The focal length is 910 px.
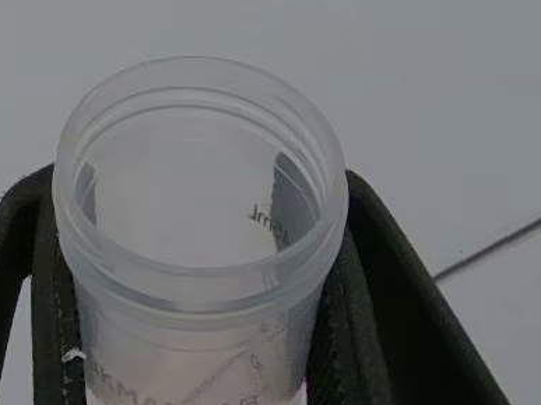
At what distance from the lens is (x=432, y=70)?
1.135 ft

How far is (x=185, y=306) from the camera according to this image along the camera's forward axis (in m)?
0.139

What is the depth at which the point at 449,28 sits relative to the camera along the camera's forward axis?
0.341 m

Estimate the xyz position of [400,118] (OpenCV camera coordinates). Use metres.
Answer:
(0.046, -0.031, 0.352)

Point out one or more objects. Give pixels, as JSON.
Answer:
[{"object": "clear test tube", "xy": [196, 330]}]

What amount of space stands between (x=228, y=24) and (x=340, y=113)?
0.180 feet

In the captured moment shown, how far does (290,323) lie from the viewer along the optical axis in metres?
0.149

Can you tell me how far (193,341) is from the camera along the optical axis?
14.3cm

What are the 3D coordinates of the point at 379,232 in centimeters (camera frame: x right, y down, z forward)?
(1.8, 0.5, 16.0)

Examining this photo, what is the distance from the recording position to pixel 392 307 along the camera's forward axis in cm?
15.0

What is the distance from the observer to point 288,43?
35.4cm

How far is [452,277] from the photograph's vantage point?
14.33 inches
